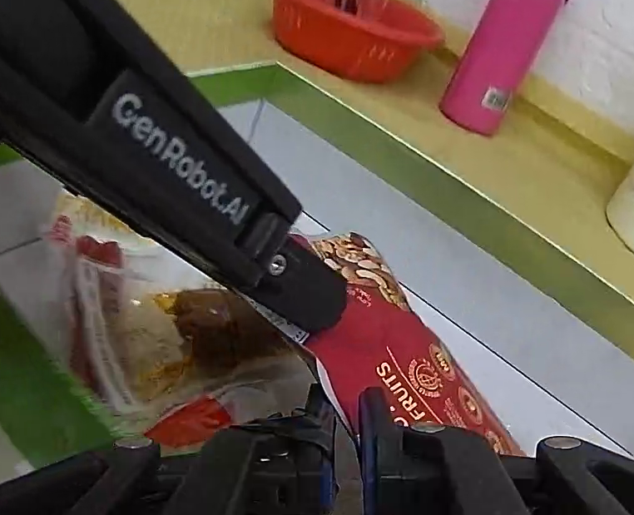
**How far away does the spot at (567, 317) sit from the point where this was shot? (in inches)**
Around 10.9 inches.

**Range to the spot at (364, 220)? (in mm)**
Around 328 millimetres.

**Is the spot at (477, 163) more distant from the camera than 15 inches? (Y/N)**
Y.

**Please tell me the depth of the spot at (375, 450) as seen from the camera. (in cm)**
Around 10.1 centimetres.

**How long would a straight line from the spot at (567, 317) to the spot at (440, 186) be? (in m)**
Around 0.089 metres.

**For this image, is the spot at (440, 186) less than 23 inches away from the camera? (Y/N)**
Y.

